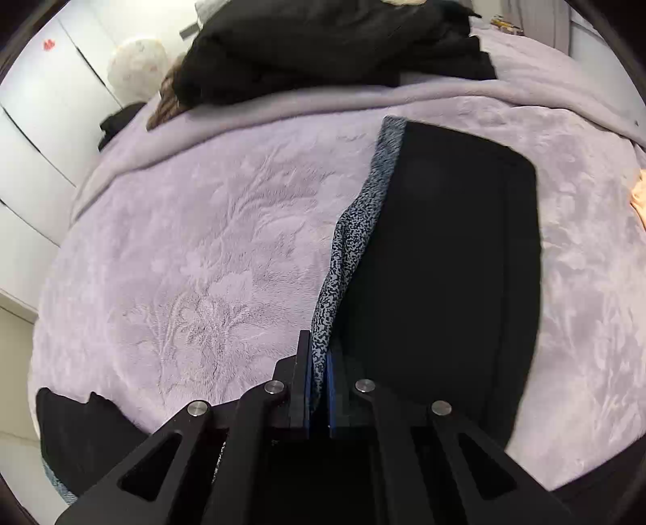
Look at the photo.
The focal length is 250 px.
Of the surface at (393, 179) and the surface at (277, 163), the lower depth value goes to the surface at (393, 179).
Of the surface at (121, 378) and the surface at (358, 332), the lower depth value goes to the surface at (358, 332).
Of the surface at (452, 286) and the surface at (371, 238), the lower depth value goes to the surface at (452, 286).
